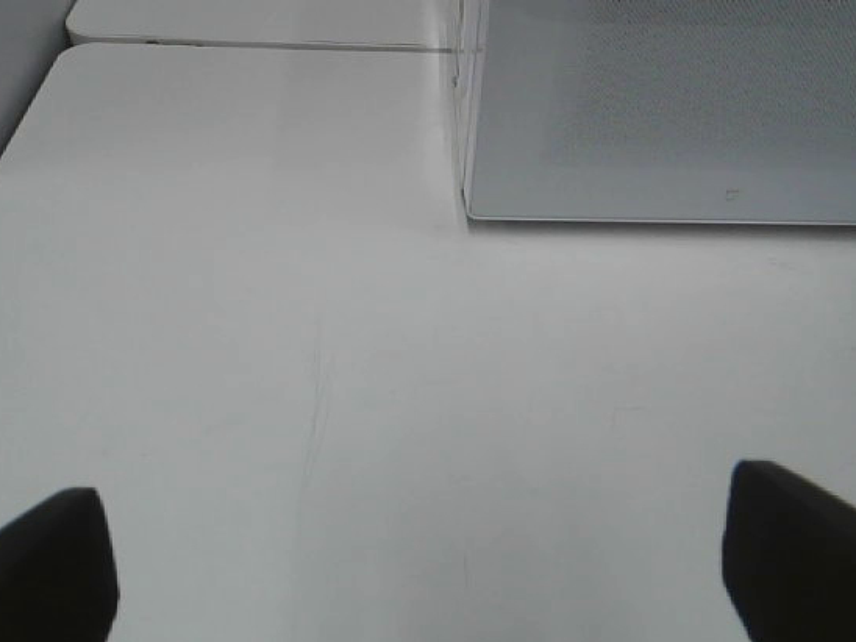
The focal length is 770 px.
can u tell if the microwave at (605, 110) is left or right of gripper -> right
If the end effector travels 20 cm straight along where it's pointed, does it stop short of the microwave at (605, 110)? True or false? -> True.
